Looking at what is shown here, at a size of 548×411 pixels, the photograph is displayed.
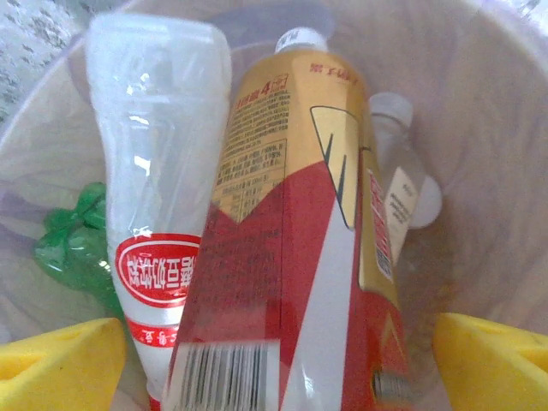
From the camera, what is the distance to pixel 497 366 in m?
0.068

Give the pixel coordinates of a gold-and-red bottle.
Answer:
(291, 215)

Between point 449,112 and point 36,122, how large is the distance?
0.225 metres

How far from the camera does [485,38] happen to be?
13.2cm

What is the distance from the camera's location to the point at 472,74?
14.8 cm

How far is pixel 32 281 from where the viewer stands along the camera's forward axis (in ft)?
0.564

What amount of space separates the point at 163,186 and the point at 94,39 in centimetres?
5.9

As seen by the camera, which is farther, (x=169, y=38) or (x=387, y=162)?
(x=387, y=162)

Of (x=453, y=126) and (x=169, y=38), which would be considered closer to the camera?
(x=169, y=38)

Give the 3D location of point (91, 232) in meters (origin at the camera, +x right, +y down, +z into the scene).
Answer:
(-0.097, 0.014, 0.175)

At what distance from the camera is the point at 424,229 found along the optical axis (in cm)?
23.3

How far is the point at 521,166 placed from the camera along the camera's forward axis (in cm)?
12.9

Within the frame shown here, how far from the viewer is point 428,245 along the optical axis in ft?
0.756

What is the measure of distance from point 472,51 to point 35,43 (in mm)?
538

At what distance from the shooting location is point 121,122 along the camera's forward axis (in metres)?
0.127

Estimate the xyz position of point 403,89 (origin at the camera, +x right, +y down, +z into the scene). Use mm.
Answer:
(78, -70, 201)

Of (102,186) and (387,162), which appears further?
(102,186)

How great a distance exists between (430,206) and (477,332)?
0.155m
